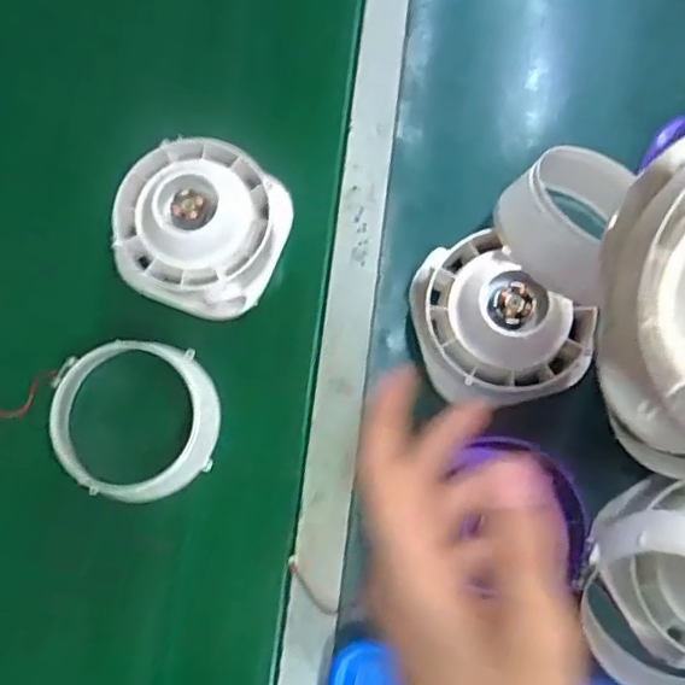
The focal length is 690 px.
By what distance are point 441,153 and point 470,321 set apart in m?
0.179

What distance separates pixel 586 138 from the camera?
65.6 centimetres

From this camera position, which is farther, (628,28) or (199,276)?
(628,28)

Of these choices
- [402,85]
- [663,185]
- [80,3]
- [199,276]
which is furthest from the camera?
[80,3]

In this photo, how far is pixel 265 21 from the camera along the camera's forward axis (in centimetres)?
71.4

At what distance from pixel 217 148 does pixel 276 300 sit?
270mm

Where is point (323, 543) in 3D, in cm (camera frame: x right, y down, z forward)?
(-1.5, 15.8, 54.4)

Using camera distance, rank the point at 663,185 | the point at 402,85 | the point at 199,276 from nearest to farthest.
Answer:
the point at 663,185
the point at 199,276
the point at 402,85

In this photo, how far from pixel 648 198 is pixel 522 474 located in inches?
5.40

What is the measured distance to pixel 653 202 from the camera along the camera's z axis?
280 mm

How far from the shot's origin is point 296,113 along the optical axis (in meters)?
0.751

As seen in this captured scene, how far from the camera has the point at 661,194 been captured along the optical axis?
276 millimetres

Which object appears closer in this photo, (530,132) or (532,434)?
(532,434)

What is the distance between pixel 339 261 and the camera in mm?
599

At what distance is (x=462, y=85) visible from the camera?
646 millimetres

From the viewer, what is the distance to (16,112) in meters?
0.736

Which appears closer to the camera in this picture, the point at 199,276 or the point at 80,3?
the point at 199,276

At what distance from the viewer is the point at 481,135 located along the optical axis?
63.8 cm

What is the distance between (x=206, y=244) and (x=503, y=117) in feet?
1.001

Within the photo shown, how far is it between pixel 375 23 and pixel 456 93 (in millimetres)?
97

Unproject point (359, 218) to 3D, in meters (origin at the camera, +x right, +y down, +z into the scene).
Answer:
(0.015, -0.107, 0.602)

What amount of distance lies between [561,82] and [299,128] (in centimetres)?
27.4

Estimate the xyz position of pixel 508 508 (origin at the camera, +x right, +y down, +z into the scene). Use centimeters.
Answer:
(5.2, 5.2, 21.7)
